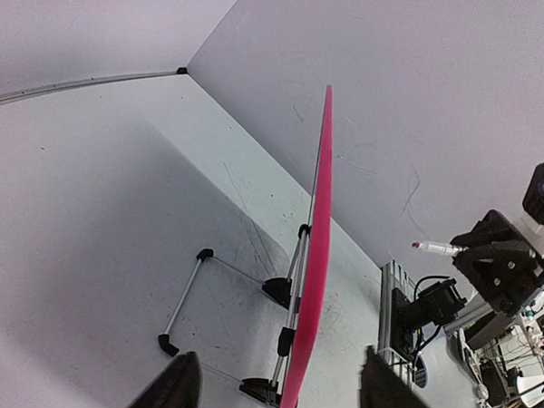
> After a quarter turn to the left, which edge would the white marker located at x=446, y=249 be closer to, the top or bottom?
Top.
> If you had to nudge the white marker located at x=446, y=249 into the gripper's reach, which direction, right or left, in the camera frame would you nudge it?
Left.
